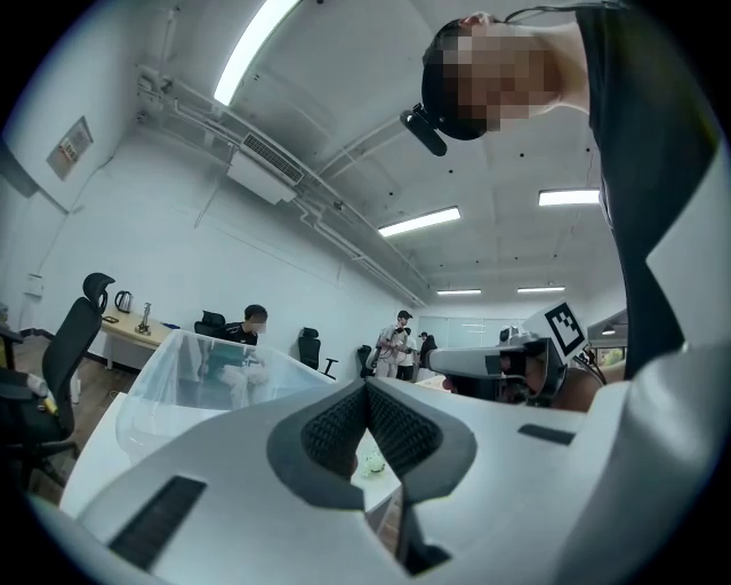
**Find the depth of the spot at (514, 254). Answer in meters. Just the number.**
3.507

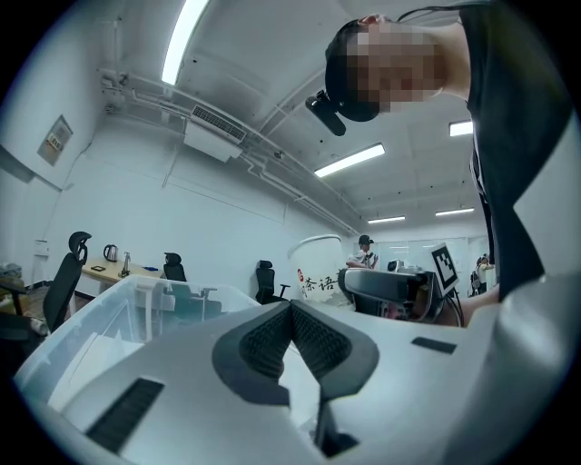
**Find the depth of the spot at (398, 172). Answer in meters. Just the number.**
2.827

